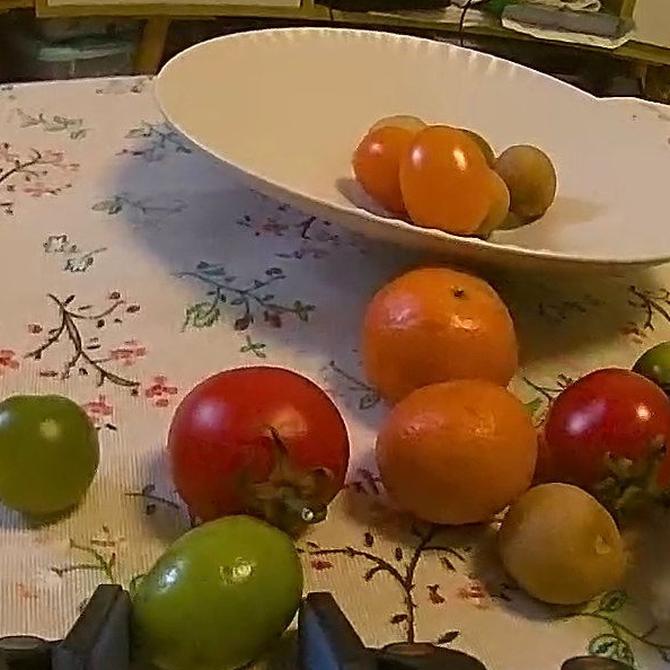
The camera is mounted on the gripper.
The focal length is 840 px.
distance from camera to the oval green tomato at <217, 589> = 14.5 centimeters
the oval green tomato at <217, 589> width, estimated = 3.5 centimeters
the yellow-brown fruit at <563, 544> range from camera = 16.8 centimeters
